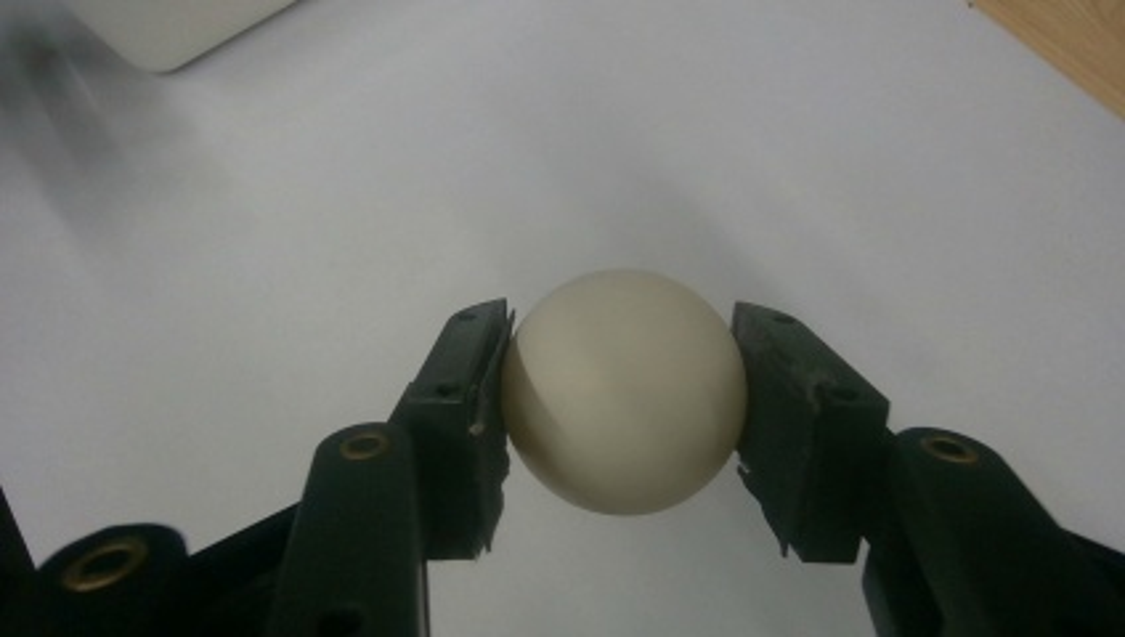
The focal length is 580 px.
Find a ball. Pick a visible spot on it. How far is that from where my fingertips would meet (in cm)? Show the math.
Where the fingertips would meet: at (607, 351), depth ≈ 11.2 cm
Ball: at (622, 391), depth ≈ 8.4 cm
Ahead = object depth - fingertip depth = 8.4 - 11.2 = -2.8 cm
Right of the fingertips ≈ 0.0 cm
Down from the fingertips ≈ 0.4 cm
Straight-line distance = √(ahead² + right² + down²) = √((-2.8)² + 0.0² + 0.4²) = 2.8 cm
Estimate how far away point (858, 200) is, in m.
0.268
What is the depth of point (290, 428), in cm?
24.6
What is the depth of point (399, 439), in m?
0.071
